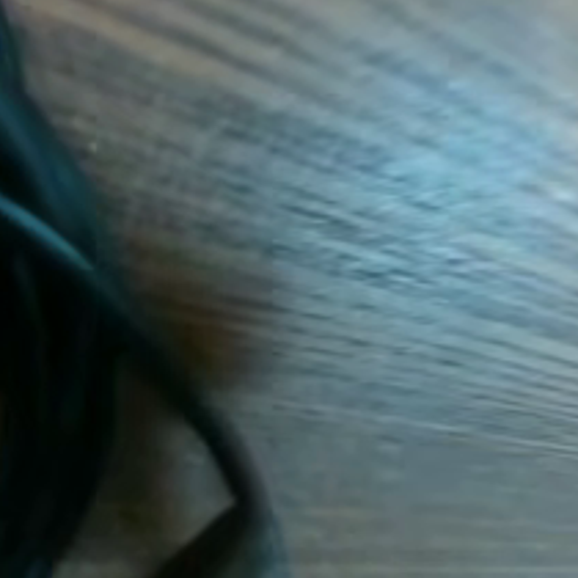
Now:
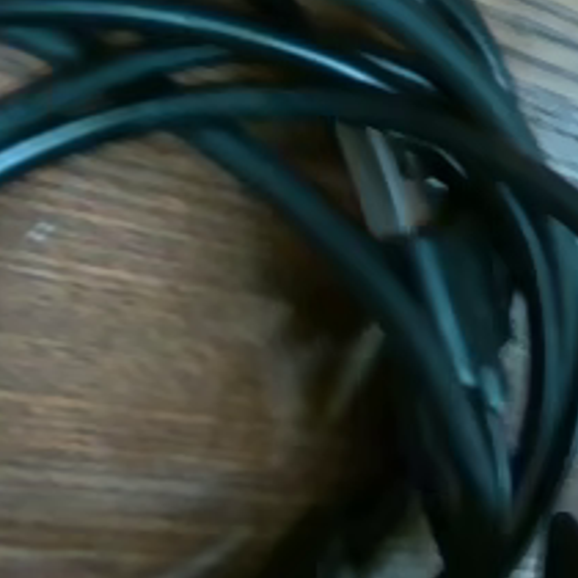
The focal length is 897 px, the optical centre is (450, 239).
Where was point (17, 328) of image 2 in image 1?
out of view
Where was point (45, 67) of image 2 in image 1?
out of view
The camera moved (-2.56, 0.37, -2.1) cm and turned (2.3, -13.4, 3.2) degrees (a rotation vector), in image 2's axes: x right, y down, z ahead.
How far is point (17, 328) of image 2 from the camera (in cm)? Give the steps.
In image 1: out of view, so can't triangulate
Depth by eye ≈ 8.8 cm
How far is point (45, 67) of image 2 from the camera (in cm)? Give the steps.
In image 1: out of view, so can't triangulate
Depth by eye ≈ 8.2 cm
